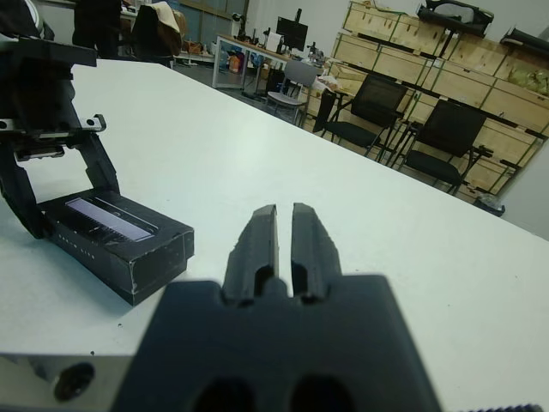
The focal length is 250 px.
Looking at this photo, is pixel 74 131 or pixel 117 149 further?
pixel 117 149

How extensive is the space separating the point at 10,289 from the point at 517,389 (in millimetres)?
391

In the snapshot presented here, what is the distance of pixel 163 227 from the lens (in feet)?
0.606

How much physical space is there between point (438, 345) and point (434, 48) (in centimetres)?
323.2

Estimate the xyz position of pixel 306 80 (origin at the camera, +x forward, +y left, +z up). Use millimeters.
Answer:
(2763, -255, 1520)

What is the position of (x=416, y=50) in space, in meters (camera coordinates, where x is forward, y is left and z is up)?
(2.596, -1.371, 1.750)

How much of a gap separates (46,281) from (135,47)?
266.0cm

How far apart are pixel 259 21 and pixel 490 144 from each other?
3.800m

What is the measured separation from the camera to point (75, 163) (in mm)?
287

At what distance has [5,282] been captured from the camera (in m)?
0.160

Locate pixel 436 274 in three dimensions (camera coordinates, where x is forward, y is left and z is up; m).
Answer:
(0.309, -0.186, -0.066)

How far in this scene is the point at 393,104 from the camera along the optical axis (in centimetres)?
244.7

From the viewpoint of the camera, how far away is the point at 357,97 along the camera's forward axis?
8.624 feet

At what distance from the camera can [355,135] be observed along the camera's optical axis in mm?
2341

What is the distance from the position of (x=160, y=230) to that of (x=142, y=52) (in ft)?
8.710

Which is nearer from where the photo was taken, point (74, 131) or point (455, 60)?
point (74, 131)

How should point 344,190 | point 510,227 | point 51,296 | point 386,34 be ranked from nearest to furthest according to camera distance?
point 51,296
point 344,190
point 510,227
point 386,34

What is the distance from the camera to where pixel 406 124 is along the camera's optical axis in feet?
8.610

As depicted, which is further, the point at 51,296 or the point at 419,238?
the point at 419,238

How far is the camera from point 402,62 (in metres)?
2.677

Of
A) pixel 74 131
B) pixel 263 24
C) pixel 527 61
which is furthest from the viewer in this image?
pixel 263 24

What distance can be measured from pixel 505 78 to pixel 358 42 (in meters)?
1.518

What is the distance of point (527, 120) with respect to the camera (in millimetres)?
2182
